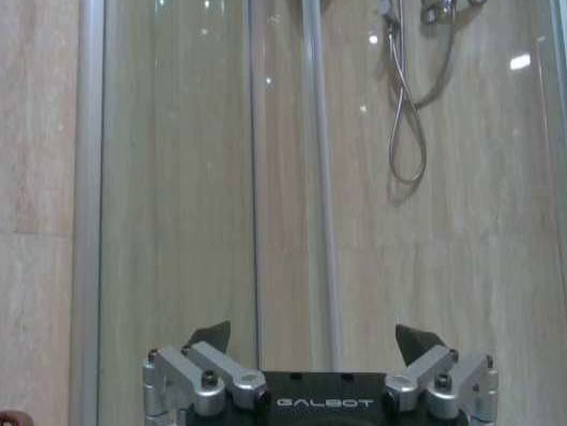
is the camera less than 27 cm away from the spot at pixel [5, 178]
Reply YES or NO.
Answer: NO
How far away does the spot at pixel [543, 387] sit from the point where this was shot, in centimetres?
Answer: 89.4
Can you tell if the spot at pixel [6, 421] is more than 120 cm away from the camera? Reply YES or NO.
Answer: NO
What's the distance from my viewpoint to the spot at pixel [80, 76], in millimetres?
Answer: 684
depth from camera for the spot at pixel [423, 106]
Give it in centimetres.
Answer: 116.7
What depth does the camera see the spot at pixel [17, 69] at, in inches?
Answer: 23.9
